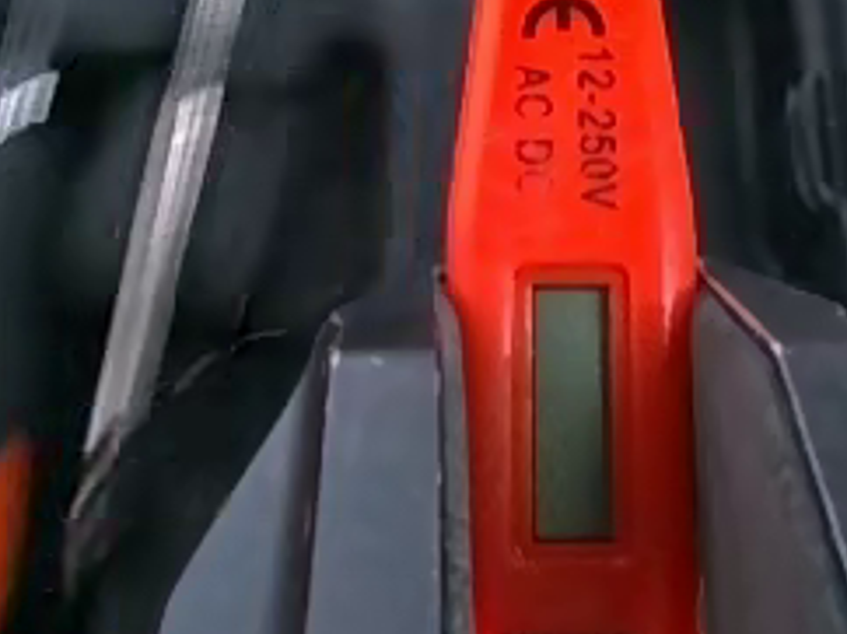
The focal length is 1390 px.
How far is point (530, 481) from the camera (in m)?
0.091
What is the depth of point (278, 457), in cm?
7.4
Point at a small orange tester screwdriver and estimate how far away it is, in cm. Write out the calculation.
Position in the image: (568, 211)
Edges: (452, 221), (690, 218)
Size in pixels = √((690 − 452)² + (221 − 218)²) = 238 px
Real size ≈ 1.6 cm
Depth = focal length × real size / size in pixels = 1390 × 1.6 / 238 = 9.3 cm
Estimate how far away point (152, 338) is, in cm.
16.2
